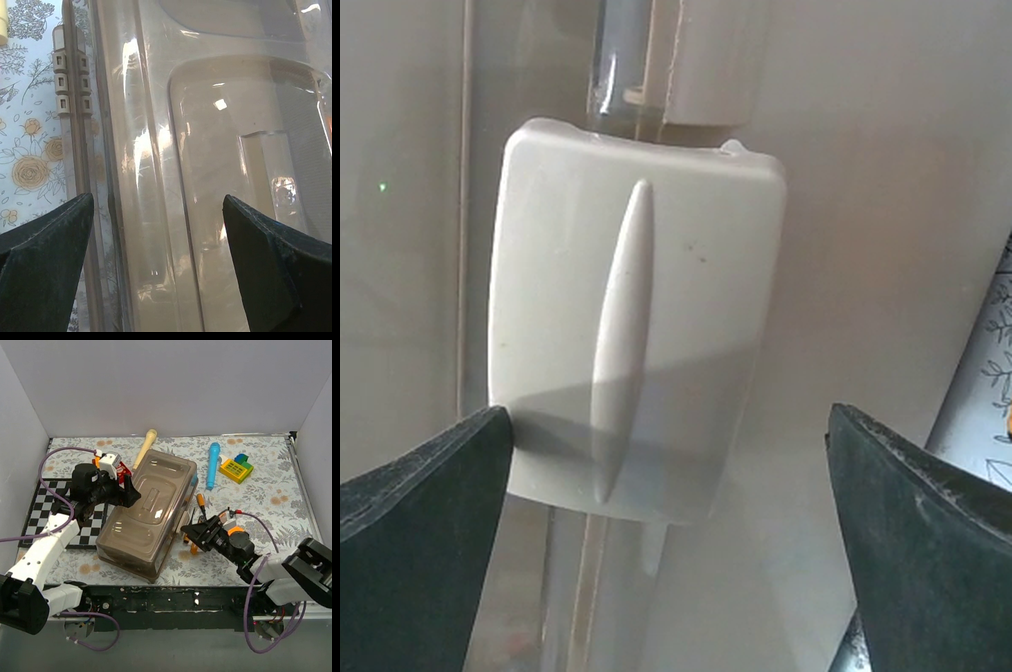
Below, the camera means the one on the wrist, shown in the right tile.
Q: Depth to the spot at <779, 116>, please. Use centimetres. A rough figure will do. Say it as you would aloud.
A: Fourteen centimetres
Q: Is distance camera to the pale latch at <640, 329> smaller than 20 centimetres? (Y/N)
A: Y
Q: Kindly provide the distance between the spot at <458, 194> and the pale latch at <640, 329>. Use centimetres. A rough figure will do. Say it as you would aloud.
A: Six centimetres
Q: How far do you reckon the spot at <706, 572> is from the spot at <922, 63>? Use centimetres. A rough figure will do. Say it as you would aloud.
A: Fifteen centimetres
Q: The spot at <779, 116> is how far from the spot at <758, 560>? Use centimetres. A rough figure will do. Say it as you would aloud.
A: Fourteen centimetres
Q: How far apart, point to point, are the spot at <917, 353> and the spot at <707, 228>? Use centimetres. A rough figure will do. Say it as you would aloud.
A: Nine centimetres
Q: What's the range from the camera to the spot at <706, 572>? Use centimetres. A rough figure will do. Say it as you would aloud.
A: Twenty-one centimetres
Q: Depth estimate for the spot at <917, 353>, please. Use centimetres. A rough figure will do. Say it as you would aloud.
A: Nineteen centimetres
